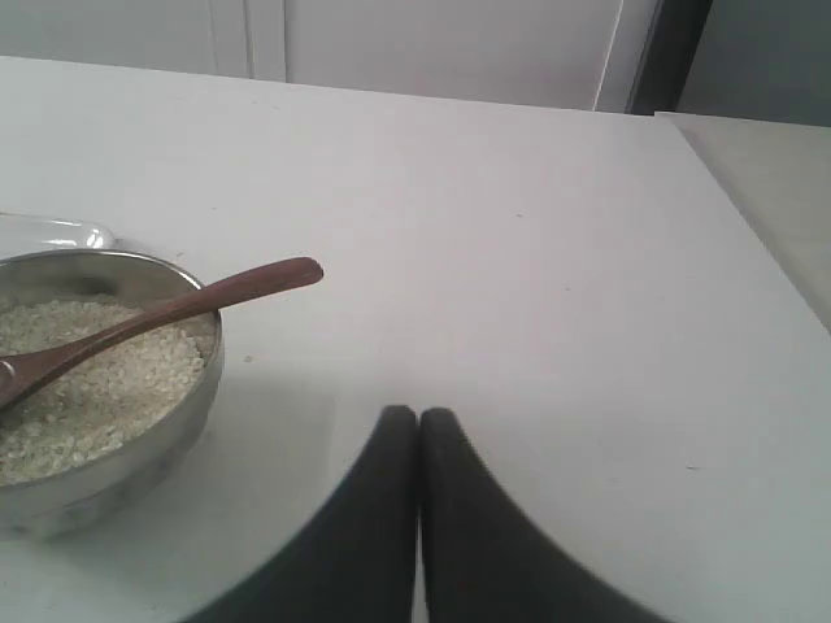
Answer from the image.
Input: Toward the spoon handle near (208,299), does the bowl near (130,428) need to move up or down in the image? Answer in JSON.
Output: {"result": "up"}
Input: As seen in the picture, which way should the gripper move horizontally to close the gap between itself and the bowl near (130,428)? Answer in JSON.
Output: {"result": "left"}
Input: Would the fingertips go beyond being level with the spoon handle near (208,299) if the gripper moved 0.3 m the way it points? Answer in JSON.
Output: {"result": true}
